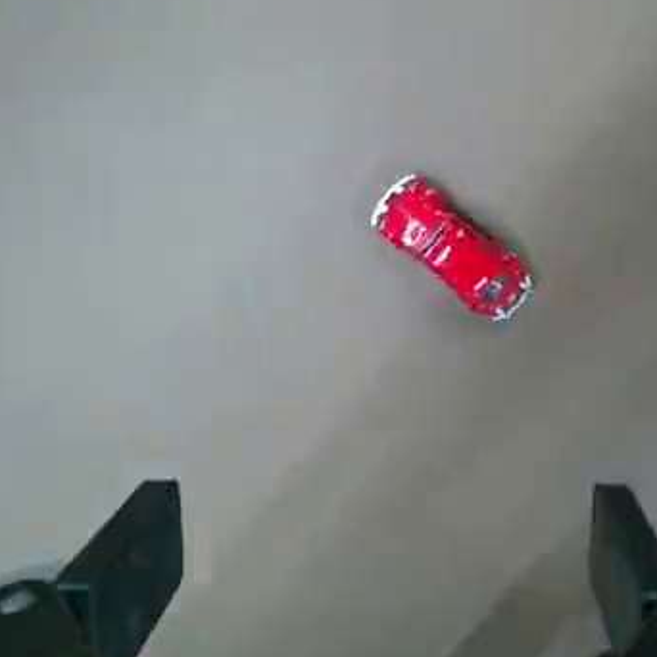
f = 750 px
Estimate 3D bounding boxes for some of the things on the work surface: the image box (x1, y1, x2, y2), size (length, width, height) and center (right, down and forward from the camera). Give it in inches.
- red toy car: [371, 175, 532, 321]; [4.5, 1.8, 1.2]; [3.3, -2.1, 19.1] in

